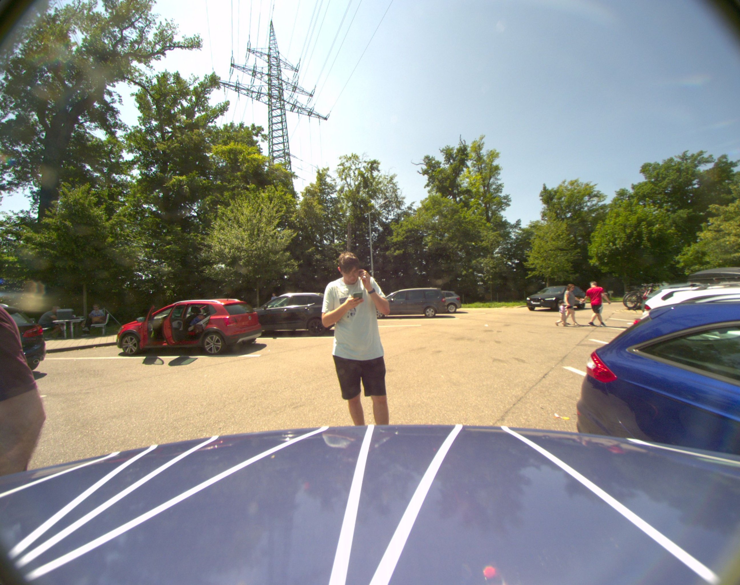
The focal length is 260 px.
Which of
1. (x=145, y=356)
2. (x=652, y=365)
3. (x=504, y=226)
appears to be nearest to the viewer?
(x=652, y=365)

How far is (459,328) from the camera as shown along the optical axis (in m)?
11.2

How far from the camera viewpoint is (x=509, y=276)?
118 ft

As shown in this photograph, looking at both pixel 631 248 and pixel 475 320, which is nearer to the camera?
pixel 475 320

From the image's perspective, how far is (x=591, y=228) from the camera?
37.6 meters

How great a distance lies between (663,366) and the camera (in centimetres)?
145

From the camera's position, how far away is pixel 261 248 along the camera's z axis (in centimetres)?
1570

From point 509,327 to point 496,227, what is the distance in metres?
26.9

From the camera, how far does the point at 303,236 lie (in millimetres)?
23717

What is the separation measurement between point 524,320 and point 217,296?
70.2 ft

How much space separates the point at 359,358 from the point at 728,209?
2337 centimetres

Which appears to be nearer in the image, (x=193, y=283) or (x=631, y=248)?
(x=193, y=283)

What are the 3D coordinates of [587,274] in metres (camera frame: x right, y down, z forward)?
(29.92, -2.84, 36.07)

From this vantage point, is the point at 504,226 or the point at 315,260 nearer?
the point at 315,260

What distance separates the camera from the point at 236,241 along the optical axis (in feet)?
52.0

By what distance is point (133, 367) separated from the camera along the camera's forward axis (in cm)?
651

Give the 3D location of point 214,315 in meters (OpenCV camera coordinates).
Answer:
(-4.22, 0.53, 6.97)

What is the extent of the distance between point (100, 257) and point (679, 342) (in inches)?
692

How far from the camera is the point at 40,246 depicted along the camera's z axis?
36.5 ft

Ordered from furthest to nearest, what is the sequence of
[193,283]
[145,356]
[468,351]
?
[193,283] > [145,356] > [468,351]

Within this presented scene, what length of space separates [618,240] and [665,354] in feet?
105

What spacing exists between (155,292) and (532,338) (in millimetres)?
24156

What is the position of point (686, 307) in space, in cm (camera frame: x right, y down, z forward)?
(408, 15, 336)
